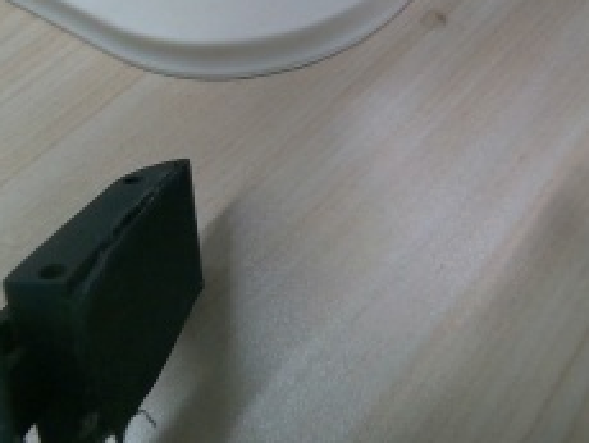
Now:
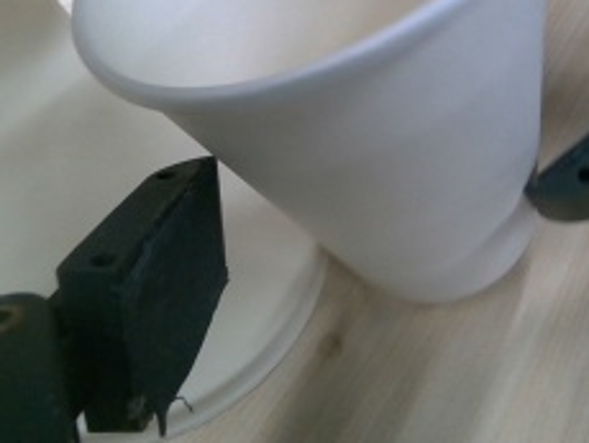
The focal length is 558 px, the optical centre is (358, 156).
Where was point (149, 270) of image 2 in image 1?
on the gripper
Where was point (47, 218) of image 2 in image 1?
out of view
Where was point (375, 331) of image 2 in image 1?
[480, 15]
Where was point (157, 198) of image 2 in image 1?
on the gripper
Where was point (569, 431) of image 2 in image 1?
out of view
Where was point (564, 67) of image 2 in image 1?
out of view
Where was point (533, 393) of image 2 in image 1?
out of view
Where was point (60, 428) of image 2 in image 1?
on the gripper
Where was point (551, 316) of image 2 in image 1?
out of view
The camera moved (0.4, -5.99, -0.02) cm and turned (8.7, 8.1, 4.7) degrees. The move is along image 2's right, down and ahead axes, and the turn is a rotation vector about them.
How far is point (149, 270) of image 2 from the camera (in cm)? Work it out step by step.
Match in image 1: it moves with the camera, so can't triangulate
Depth: about 6.9 cm
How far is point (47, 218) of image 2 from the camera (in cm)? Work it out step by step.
Match in image 1: out of view, so can't triangulate
Depth: about 14.1 cm
